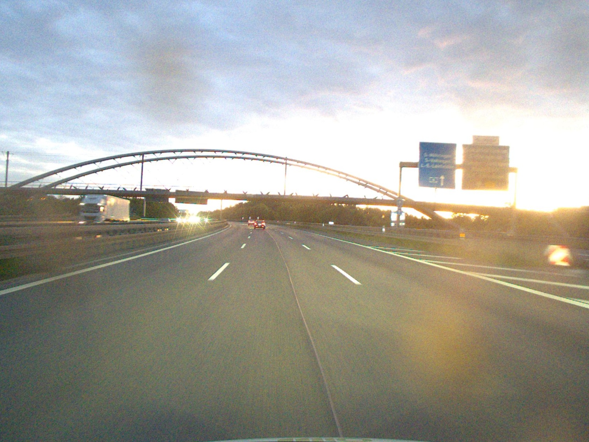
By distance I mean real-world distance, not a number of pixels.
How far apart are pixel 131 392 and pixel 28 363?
1642mm

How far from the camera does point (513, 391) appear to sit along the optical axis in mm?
5421

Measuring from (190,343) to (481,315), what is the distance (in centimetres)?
502

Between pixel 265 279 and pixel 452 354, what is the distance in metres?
9.21

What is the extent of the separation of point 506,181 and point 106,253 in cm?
4726

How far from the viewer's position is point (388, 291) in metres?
13.0

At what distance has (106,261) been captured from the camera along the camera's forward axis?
21644 mm

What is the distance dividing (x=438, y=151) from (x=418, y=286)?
51.9 meters

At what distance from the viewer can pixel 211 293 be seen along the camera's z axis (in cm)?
1252

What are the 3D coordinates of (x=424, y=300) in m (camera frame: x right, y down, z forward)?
(2.57, 1.49, 11.74)

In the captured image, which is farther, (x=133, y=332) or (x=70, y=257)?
(x=70, y=257)

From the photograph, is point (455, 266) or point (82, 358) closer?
point (82, 358)

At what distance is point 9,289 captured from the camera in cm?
1273

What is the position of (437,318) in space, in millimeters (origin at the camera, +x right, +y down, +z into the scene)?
(2266, 1473, 9464)

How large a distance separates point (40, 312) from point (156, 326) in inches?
98.2

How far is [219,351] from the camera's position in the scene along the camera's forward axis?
711 cm

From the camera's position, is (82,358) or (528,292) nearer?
(82,358)

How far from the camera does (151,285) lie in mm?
13858

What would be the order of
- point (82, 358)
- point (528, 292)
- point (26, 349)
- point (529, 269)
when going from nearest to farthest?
point (82, 358) → point (26, 349) → point (528, 292) → point (529, 269)

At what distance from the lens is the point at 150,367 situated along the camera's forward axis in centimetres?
618

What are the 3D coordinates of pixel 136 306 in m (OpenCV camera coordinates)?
(-2.82, 1.45, 10.55)

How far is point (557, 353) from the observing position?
698cm

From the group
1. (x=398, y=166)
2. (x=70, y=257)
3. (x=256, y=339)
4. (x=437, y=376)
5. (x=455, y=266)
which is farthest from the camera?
(x=398, y=166)
